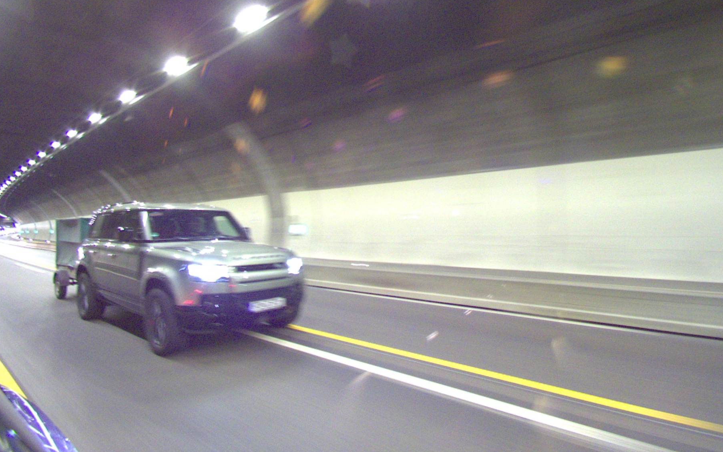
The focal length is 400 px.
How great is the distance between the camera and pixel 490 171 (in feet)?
40.6

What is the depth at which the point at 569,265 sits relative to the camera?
36.0ft

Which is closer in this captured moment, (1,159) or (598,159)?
(598,159)

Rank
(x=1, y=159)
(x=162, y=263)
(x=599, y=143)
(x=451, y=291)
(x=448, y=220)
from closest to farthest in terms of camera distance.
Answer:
(x=162, y=263), (x=451, y=291), (x=599, y=143), (x=448, y=220), (x=1, y=159)

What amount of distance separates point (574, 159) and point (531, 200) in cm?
159

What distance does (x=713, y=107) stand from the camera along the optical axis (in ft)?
28.7

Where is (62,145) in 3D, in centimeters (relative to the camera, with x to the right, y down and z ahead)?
(-2072, -546, 2737)

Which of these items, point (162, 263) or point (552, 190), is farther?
point (552, 190)

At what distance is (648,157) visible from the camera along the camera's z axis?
9816mm

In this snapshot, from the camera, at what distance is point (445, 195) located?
13.6 m

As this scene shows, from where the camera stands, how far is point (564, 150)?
10.9 meters

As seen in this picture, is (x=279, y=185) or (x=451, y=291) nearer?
(x=451, y=291)

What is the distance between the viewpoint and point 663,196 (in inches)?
386

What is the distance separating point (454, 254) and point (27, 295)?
39.4 ft

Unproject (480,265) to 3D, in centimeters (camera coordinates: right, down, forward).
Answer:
(374, 121, 1258)

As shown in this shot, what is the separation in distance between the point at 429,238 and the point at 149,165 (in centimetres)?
1979

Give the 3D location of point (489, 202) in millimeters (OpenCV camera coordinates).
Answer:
(4015, -721, 12623)

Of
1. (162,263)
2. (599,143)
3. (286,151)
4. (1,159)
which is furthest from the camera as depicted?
(1,159)

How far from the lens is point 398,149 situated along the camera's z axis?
13.9 m

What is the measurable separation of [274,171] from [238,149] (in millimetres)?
2036

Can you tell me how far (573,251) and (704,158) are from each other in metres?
3.47

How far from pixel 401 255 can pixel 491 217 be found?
140 inches

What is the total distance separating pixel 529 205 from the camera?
11845 mm
